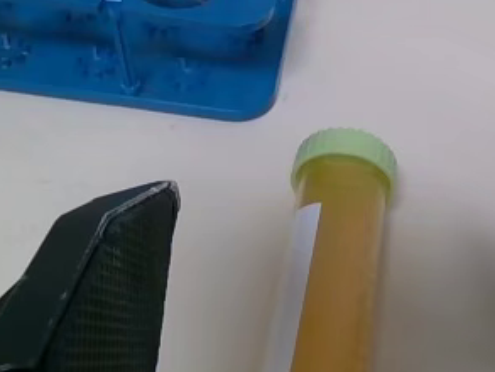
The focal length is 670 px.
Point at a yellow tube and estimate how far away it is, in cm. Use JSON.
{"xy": [321, 298], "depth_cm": 18.0}
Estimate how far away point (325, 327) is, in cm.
17.5
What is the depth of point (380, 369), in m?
0.192
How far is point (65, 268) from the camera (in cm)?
6.9
